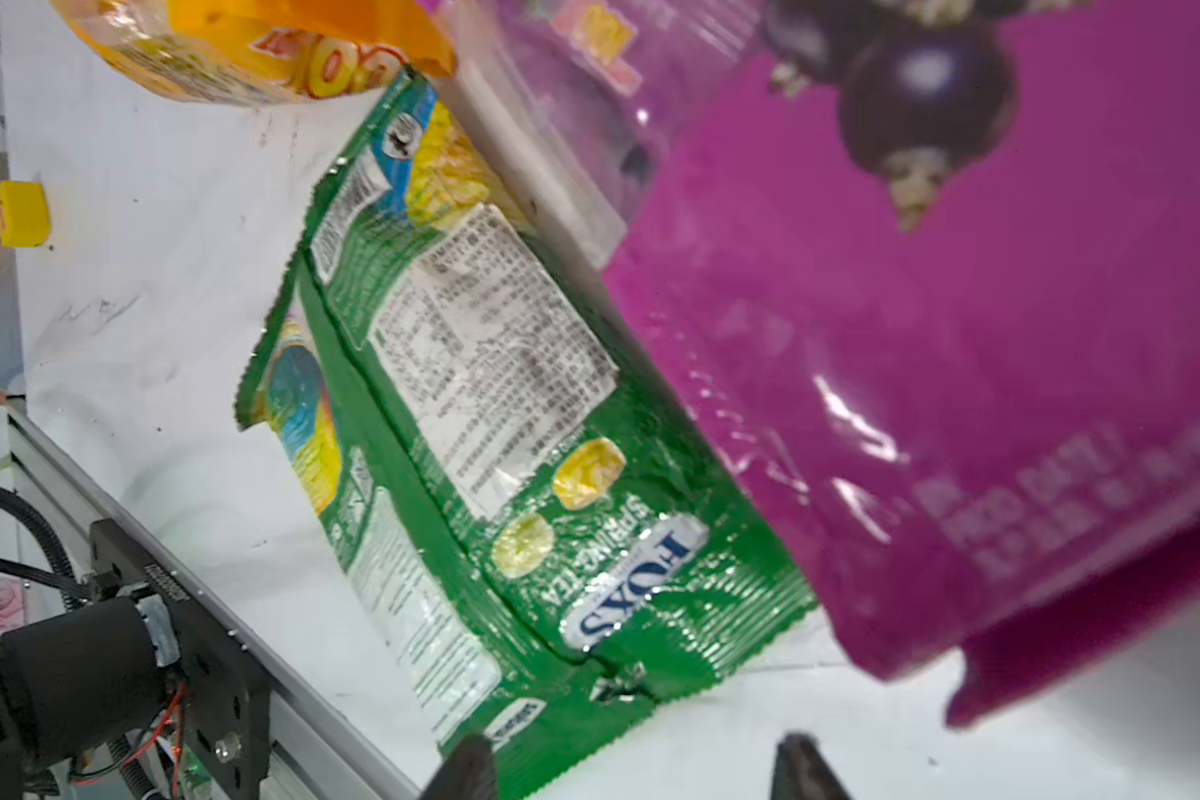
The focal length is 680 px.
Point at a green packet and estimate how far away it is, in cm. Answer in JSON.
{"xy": [574, 576], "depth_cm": 15.0}
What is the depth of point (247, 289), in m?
0.276
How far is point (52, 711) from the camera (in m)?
0.299
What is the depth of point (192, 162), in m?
0.294
